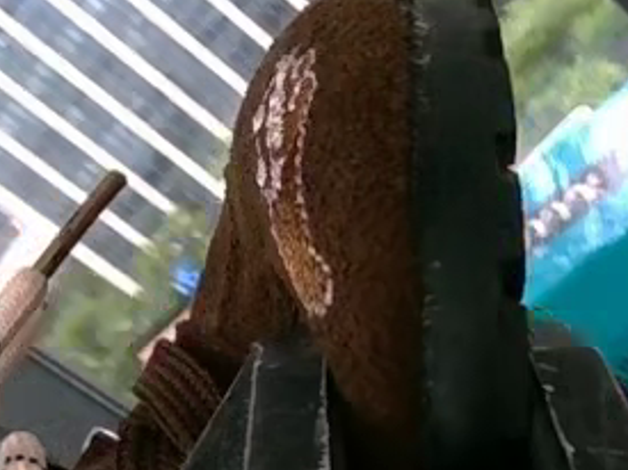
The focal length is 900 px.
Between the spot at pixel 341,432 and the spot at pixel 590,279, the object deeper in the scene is the spot at pixel 590,279.
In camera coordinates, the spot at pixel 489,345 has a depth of seventy-one millimetres.
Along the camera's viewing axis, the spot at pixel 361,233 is seventy-six millimetres out.
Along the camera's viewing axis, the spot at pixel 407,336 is seventy-two millimetres out.
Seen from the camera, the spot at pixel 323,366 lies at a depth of seventy-seven millimetres.
